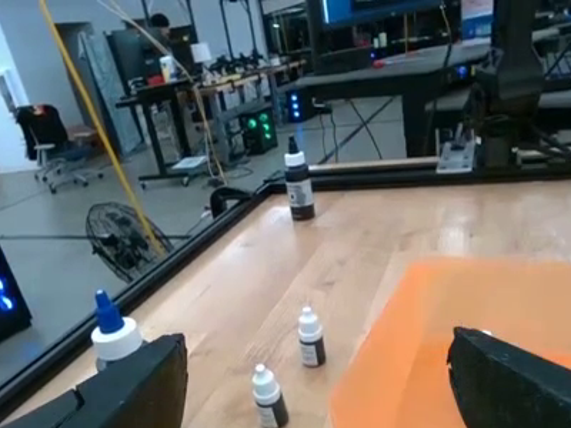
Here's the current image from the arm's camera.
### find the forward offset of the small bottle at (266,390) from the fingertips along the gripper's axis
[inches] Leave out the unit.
6.2

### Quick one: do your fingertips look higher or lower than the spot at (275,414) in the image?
Higher

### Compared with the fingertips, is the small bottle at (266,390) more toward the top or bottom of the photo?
Bottom

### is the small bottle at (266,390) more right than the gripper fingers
No

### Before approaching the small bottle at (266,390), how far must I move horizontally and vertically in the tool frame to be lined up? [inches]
left: 0.6 and down: 4.9

